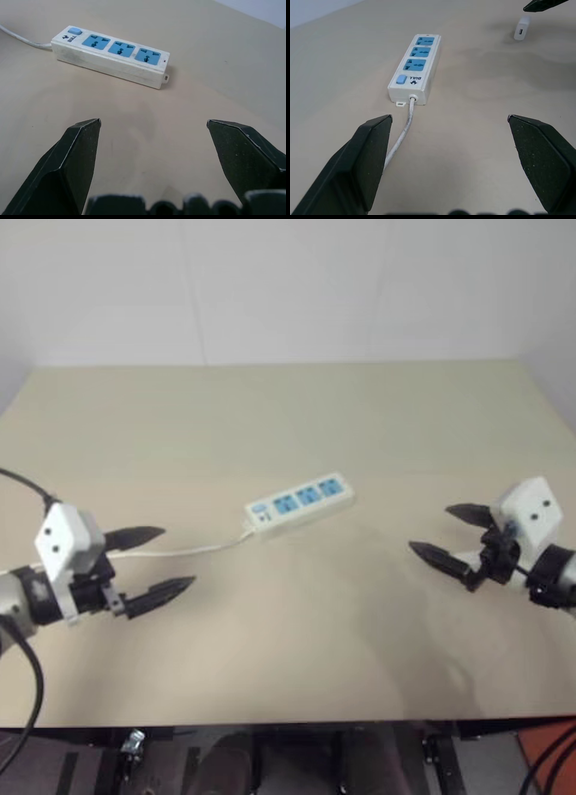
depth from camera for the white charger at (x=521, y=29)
14.9 inches
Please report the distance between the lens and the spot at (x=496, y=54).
14.3 inches
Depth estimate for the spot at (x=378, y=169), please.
3.2 inches
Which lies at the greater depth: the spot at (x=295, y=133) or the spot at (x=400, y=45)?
The spot at (x=400, y=45)
